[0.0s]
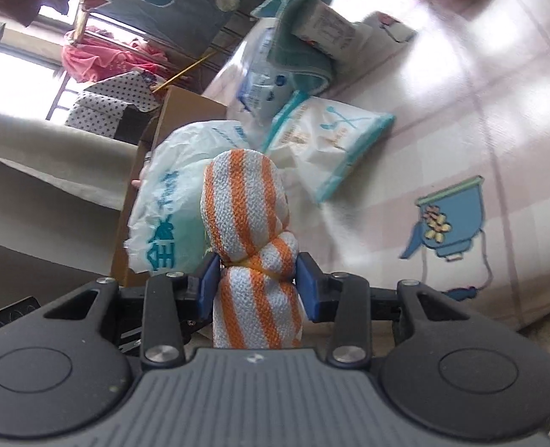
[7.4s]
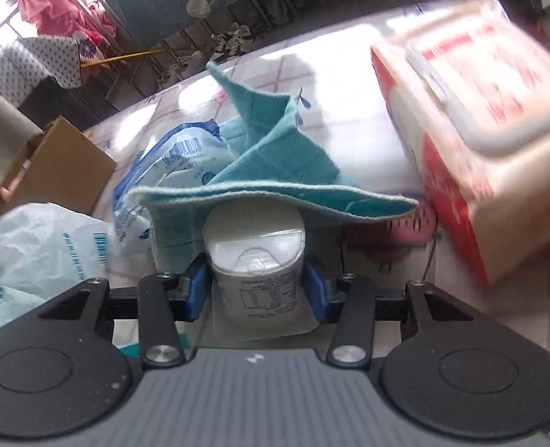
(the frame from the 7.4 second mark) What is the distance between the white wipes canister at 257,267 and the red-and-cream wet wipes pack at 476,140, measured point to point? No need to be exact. Around 120 millimeters
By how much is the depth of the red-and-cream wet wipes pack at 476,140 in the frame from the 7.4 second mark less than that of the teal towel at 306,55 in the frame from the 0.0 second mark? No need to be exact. 162 millimeters
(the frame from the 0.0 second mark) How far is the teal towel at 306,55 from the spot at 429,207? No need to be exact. Around 201 millimeters
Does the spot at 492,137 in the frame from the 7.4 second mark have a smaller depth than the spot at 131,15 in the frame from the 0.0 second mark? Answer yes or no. Yes
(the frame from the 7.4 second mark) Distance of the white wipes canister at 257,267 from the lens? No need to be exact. Around 111 millimeters
